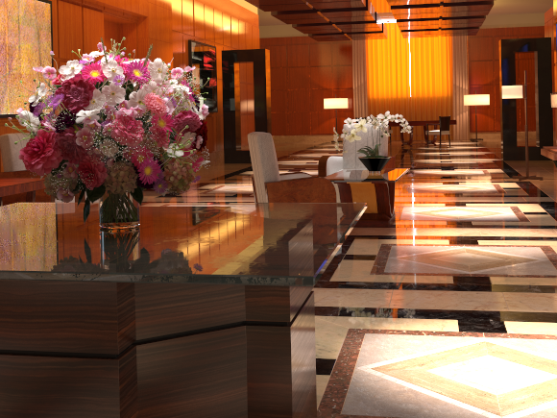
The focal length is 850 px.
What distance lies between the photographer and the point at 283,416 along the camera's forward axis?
8.75 ft

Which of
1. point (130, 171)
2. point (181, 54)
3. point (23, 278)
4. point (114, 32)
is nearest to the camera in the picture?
point (23, 278)

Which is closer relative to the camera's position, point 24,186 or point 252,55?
point 24,186

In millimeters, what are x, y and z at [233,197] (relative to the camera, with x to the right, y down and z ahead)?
(-595, -157, 11350)

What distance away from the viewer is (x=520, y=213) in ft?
29.8

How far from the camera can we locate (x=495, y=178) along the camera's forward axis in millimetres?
13510

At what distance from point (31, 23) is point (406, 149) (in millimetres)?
14948

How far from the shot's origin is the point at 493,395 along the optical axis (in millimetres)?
3479

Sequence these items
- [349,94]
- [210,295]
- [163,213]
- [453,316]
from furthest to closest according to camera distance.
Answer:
1. [349,94]
2. [453,316]
3. [163,213]
4. [210,295]

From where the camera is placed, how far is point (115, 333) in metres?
2.31

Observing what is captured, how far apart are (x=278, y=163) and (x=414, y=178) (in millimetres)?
4970

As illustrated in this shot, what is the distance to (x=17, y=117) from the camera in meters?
2.66

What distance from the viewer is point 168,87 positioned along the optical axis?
9.56 feet

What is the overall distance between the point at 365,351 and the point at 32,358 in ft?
6.80

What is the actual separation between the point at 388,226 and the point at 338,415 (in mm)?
5049

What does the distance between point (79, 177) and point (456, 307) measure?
2807 millimetres

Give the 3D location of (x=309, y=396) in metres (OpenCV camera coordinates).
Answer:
(0.11, 0.64, 3.01)

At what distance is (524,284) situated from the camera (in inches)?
218

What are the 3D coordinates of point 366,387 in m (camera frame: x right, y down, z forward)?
(0.36, 0.72, 3.59)

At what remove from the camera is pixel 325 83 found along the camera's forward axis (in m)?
29.7

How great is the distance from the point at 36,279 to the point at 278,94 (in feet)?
92.4

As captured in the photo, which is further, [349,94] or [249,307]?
[349,94]

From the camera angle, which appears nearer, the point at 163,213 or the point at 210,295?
the point at 210,295
